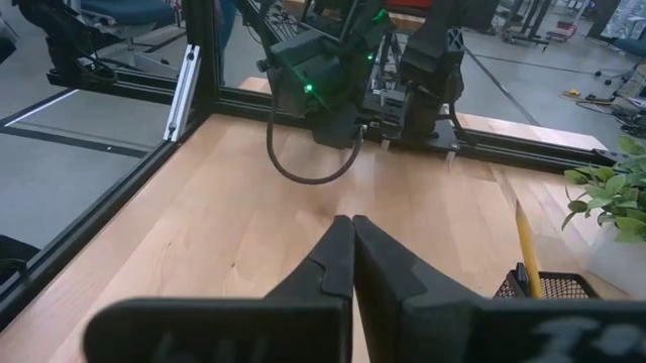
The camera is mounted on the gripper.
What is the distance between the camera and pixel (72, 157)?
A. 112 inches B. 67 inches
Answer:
B. 67 inches
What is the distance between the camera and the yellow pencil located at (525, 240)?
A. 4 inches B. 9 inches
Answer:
B. 9 inches
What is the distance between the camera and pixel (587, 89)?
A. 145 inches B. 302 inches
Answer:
A. 145 inches
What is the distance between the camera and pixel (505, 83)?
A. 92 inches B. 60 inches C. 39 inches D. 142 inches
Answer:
D. 142 inches
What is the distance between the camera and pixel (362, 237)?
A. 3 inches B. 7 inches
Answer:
A. 3 inches
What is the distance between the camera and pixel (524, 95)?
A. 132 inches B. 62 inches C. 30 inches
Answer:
A. 132 inches
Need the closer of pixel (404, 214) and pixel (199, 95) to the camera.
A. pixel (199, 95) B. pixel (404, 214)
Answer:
B. pixel (404, 214)
